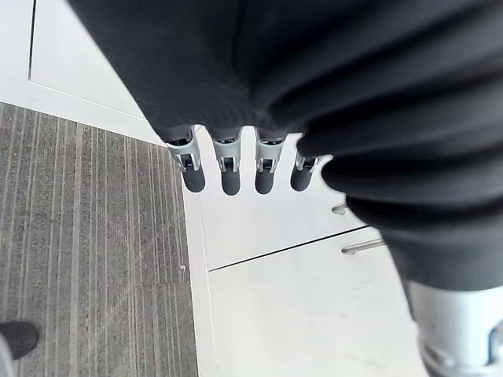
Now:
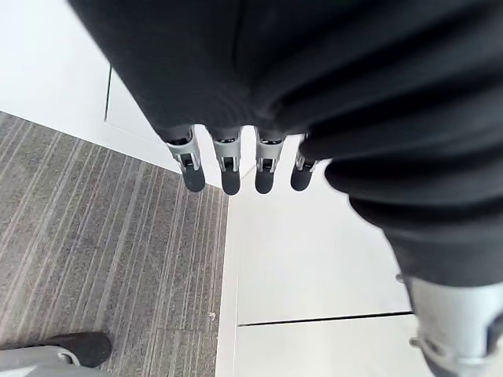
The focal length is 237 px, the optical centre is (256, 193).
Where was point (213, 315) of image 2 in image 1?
[183, 267]
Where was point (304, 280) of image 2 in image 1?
[266, 221]
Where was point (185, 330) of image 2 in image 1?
[161, 283]
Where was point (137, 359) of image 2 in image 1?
[121, 314]
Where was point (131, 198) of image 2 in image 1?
[77, 166]
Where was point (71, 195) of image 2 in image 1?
[6, 169]
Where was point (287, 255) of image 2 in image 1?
[249, 204]
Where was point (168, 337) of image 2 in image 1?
[146, 292]
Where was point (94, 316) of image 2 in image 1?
[69, 285]
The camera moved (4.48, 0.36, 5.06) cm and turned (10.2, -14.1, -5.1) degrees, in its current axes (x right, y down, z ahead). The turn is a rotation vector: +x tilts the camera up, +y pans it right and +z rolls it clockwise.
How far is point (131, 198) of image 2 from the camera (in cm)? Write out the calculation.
Match in image 1: (77, 166)
Lens distortion: small
With the camera's turn undone = (77, 166) rotated by (-10.2, 14.1, 5.1) degrees = (157, 198)
Parallax in x = 157 − 131 = 26 px
Pixels from centre = 157 − 256 = -99 px
Depth = (focal length × move right − pixels from centre × move ahead) / parallax = (237 × 4.48 − (-99) × 5.06) / 26 = (1061.76 − (-500.94)) / 26 = 1562.7 / 26 = 60.1 cm
